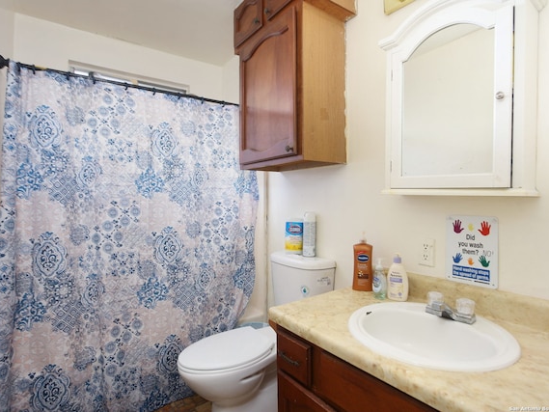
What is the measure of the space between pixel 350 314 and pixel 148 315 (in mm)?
1246

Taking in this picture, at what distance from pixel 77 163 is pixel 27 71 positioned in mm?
461

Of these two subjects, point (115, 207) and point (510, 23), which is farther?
point (115, 207)

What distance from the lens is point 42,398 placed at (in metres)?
1.45

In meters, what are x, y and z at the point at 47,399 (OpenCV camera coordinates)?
(-1.11, 0.95, 1.46)

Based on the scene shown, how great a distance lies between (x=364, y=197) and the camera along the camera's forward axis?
131 centimetres

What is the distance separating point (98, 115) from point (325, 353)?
62.4 inches

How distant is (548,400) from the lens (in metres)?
0.53

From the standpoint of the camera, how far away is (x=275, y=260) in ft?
5.24

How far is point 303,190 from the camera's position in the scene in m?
1.67

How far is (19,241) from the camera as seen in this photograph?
139 cm

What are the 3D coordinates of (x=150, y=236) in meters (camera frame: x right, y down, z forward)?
(-0.71, 0.18, 1.69)

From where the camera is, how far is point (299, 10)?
1227 millimetres

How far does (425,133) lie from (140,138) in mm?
1452

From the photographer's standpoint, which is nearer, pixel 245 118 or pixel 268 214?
pixel 245 118

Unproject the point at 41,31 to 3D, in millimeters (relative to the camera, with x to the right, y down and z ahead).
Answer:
(-1462, -1101, 1881)

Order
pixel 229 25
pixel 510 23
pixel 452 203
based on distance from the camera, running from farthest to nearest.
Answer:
pixel 229 25
pixel 452 203
pixel 510 23

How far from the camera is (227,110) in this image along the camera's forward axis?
1.94 metres

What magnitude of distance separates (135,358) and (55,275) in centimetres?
63

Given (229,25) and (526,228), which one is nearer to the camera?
(526,228)

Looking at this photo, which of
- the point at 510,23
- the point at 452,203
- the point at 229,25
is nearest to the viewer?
the point at 510,23

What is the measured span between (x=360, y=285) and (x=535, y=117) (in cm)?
81

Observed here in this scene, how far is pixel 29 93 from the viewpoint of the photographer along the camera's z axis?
56.0 inches
